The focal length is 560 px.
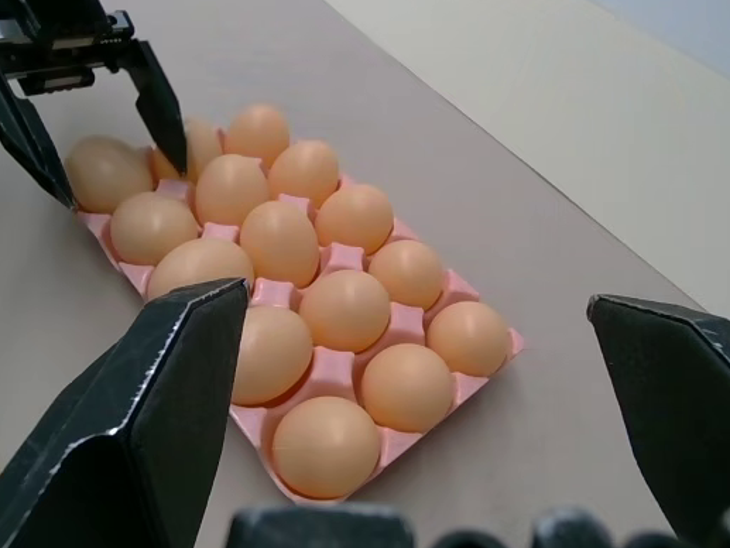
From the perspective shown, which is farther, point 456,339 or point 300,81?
point 300,81

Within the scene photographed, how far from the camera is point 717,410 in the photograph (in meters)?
0.067

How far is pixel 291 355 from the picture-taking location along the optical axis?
0.237 metres

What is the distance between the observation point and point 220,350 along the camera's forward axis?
0.087 meters

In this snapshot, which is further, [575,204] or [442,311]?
[575,204]

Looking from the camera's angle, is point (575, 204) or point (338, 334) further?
point (575, 204)

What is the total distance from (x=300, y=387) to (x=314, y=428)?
3.0 centimetres

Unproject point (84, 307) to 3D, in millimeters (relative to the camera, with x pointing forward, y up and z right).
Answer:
(283, -17, -141)

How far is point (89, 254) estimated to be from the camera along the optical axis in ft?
1.008

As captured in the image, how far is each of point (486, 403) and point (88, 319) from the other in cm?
20.2

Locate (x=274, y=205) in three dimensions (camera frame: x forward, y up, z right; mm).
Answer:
(289, 35, -46)

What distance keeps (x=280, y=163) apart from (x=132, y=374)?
28.3 centimetres

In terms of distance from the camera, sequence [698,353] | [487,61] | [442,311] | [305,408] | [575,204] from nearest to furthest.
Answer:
[698,353] < [305,408] < [442,311] < [575,204] < [487,61]

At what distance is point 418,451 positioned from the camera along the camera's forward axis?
256 mm

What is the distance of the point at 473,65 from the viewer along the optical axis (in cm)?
54.0

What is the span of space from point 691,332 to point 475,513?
19.0 centimetres

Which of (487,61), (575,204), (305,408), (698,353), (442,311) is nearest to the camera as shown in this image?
(698,353)

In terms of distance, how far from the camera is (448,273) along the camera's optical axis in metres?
0.304

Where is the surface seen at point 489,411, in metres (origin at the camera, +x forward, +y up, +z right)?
(0.275, -0.068, 0.061)

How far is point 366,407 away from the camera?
0.789 ft

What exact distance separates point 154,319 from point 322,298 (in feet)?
0.611

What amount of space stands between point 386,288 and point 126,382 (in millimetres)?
221

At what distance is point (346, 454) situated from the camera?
0.214m
